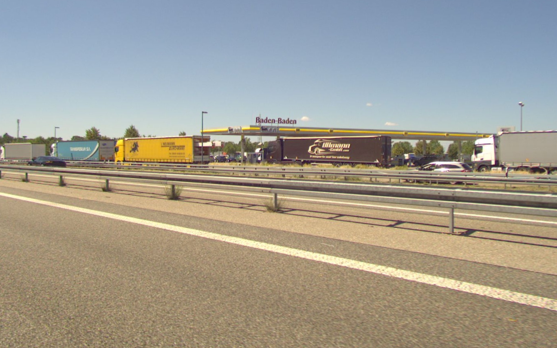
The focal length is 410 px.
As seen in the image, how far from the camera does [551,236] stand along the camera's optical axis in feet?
23.2

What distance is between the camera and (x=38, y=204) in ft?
36.2

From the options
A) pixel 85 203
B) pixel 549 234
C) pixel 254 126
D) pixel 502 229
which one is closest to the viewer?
pixel 549 234

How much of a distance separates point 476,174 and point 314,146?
27.1 meters

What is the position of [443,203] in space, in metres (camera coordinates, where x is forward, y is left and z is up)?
(7.03, -2.76, -0.47)

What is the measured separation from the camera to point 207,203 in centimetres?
1128

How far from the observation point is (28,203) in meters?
11.3

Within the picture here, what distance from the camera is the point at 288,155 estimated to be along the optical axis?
52.4 meters

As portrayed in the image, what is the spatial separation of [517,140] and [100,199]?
3794 cm

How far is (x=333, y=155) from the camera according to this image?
48.2 metres

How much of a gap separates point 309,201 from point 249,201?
1.78 metres

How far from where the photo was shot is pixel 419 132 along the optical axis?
68150mm

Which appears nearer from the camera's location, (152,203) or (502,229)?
(502,229)

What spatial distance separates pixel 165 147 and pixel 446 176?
31.6m

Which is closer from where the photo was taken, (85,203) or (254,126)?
(85,203)

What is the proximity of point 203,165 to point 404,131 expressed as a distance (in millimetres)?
36391

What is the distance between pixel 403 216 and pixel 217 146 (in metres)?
36.7

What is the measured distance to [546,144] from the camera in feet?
121

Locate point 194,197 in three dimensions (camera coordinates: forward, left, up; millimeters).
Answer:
(12936, 2697, -739)

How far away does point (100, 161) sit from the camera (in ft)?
190

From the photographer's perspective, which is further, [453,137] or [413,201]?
[453,137]

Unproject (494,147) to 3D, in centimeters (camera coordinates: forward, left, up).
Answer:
(4029, -2084, 250)

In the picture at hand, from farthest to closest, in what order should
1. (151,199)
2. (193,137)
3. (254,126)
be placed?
1. (254,126)
2. (193,137)
3. (151,199)
